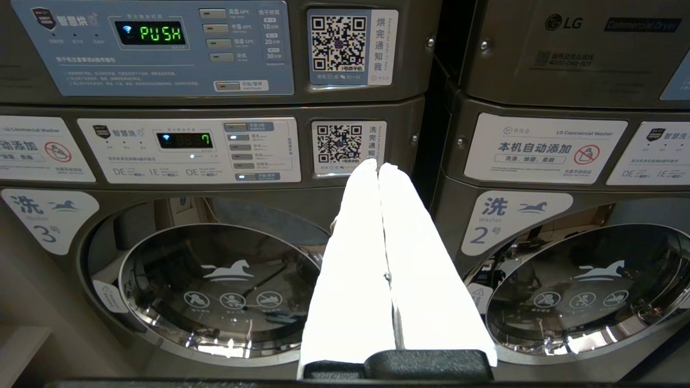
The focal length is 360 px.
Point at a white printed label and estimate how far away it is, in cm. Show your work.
Pixel: (535, 150)
Endpoints: (471, 146), (610, 153)
Apparent size = √((610 - 471)² + (153 - 146)²) = 139 px
True size ≈ 19.1 cm
Depth = focal length × true size / apparent size = 360 × 19.1 / 139 = 49.5 cm
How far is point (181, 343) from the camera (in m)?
0.794
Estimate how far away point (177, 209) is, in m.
0.570
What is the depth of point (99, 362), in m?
0.919
